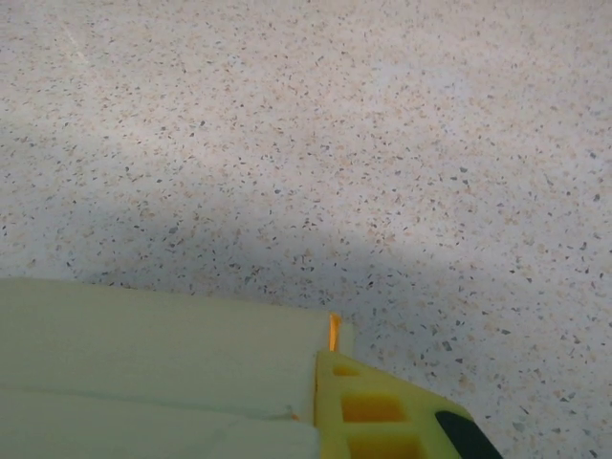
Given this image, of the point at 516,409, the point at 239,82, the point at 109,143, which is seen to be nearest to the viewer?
the point at 516,409

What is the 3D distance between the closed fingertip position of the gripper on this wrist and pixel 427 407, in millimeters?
35

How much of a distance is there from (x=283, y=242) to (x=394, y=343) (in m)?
0.08

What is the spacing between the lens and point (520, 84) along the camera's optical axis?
0.26 meters

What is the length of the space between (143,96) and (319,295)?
20.1 cm

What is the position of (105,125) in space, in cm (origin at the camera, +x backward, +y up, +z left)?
(-25.8, 7.5, 14.0)

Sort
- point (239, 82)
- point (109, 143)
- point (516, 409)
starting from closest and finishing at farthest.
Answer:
1. point (516, 409)
2. point (109, 143)
3. point (239, 82)

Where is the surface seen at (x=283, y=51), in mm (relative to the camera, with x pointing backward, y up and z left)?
(-289, 141, 19)

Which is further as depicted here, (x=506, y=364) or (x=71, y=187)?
(x=71, y=187)

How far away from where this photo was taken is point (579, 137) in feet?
0.75

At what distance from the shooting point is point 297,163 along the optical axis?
230 mm

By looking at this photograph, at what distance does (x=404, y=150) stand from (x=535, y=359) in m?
0.13

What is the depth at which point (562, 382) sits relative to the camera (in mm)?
159

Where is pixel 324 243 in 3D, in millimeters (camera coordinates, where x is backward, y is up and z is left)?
(-200, -5, -9)

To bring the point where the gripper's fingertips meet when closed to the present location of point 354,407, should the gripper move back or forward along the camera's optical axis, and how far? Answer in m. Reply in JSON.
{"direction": "back", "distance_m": 0.021}

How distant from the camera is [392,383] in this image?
73 millimetres

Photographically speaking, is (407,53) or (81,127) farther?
(407,53)

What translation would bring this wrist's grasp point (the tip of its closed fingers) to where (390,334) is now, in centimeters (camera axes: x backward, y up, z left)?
(-8.1, -1.2, -3.7)

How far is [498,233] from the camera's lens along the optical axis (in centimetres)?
19.7

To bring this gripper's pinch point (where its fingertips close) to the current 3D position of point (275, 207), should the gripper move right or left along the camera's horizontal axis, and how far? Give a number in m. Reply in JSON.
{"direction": "left", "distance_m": 0.019}

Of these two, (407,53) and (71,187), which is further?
(407,53)

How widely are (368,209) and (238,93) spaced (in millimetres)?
133

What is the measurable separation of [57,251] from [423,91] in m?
0.25

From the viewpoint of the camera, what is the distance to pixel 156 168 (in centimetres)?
23.5

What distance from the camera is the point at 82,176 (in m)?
0.23

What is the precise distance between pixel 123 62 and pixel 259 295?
232 mm

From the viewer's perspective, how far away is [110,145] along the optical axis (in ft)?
0.81
